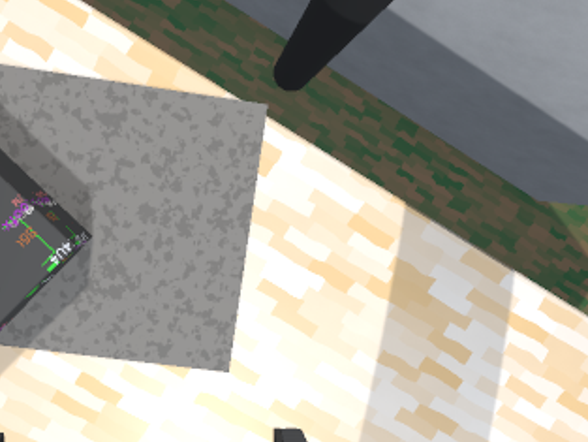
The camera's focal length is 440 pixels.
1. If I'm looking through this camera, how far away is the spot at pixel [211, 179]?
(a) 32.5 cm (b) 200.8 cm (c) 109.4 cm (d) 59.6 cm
(a)
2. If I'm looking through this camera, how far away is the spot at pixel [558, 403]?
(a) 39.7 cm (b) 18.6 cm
(a)
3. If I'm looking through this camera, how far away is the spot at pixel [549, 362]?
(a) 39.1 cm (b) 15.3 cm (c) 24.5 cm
(a)
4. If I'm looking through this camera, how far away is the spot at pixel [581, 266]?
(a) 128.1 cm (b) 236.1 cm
(a)
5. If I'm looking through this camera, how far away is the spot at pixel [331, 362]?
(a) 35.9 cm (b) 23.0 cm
(a)
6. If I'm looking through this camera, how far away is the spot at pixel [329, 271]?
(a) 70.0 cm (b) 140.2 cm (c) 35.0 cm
(c)
